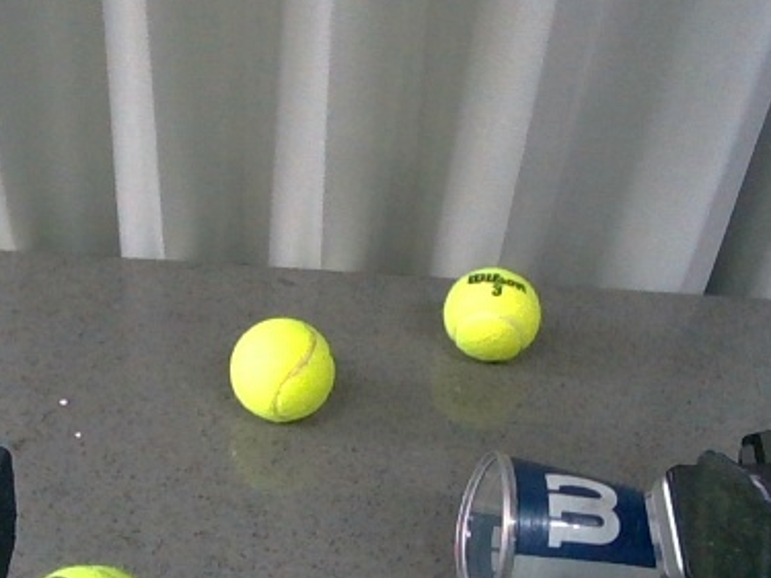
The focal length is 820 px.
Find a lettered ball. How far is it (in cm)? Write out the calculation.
Location: (490, 309)
Opposite edges: (445, 314), (541, 314)
Apparent span = 541 - 445 = 96 px
Physical span: about 6.8 cm
Distance = focal length * physical span / apparent span = 820 * 6.8 / 96 = 58.1 cm
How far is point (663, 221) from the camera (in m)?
0.689
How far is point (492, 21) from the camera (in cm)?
60.9
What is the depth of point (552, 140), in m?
0.654
